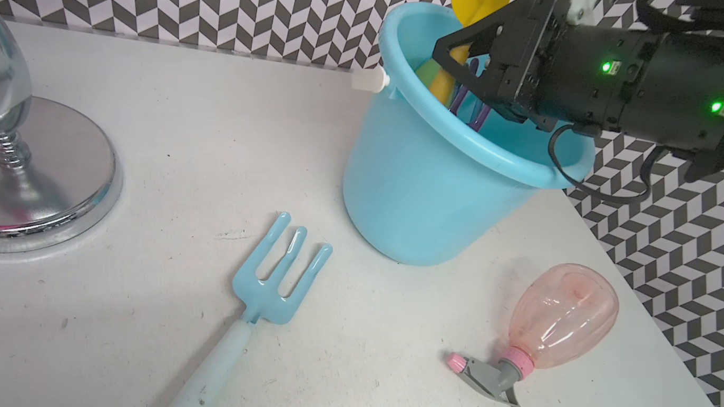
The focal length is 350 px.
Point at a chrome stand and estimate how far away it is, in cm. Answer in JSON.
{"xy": [17, 201], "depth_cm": 27.7}
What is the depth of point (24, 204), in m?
0.279
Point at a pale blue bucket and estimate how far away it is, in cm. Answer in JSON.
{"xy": [434, 181], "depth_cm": 30.3}
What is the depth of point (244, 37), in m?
0.526
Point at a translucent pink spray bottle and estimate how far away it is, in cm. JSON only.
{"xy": [568, 306], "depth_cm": 38.0}
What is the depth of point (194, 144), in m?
0.399
